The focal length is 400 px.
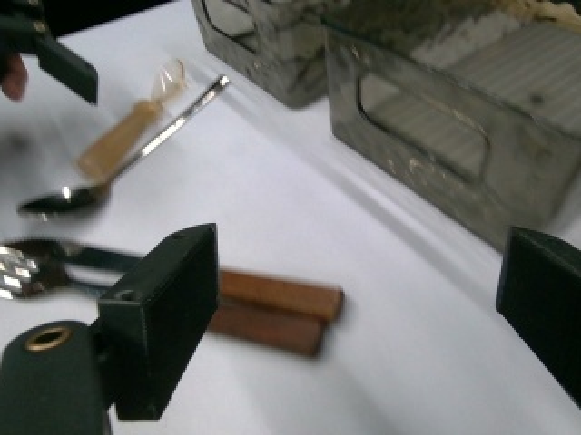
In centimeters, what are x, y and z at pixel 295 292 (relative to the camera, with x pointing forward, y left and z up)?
(17.9, -0.2, -3.4)

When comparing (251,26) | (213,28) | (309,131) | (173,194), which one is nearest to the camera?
(173,194)

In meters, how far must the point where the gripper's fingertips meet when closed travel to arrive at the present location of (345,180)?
0.131

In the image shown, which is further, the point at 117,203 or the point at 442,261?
the point at 117,203

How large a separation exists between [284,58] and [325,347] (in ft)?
0.625

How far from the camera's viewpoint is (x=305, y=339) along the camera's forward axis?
0.545ft

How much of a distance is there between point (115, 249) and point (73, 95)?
0.652 feet

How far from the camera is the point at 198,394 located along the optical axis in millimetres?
168

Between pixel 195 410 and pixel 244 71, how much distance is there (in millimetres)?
263

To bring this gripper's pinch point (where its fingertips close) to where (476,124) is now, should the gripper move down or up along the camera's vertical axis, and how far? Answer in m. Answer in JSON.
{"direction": "up", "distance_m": 0.046}

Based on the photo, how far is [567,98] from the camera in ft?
0.852

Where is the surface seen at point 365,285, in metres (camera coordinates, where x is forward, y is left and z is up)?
(0.189, -0.037, -0.033)

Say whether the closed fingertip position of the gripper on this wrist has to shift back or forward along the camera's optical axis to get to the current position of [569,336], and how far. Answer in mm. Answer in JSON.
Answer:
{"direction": "back", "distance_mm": 40}

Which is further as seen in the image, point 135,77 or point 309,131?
point 135,77

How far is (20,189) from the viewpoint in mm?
278

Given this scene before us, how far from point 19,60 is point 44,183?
0.255 feet

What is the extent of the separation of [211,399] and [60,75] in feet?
0.712

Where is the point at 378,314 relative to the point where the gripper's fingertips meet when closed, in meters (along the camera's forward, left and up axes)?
(0.067, -0.023, -0.038)

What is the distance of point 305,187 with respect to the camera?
0.240 metres

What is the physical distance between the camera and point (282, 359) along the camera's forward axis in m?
0.172

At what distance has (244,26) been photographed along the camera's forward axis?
0.295 metres

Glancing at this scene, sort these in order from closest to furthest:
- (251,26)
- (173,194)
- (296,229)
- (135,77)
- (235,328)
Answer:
(235,328), (296,229), (173,194), (251,26), (135,77)

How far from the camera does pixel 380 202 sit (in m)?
0.223

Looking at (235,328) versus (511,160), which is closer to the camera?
(511,160)

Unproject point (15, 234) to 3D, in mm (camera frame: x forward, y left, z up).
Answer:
(249, 165, -10)

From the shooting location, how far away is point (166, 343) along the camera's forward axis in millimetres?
72
